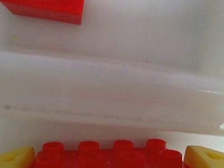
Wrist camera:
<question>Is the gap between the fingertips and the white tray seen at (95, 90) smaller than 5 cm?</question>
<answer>yes</answer>
